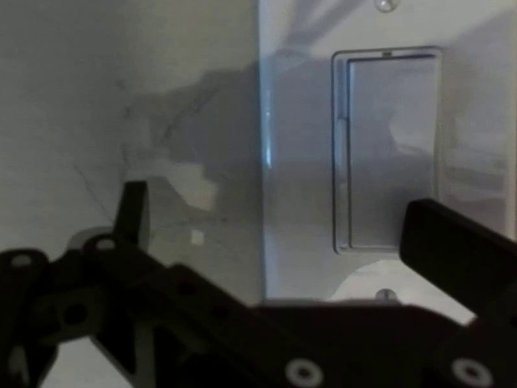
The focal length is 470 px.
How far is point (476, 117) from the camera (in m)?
0.15
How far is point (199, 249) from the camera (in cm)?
16.9
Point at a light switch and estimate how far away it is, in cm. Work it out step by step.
Position in the image: (385, 80)
Endpoints: (386, 50), (386, 250)
Size in pixels = 250 − 50 = 200 px
True size ≈ 6.3 cm
Distance from the camera = focal length × true size ÷ size in pixels = 470 × 6.3 ÷ 200 = 14.8 cm
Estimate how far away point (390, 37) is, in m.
0.15
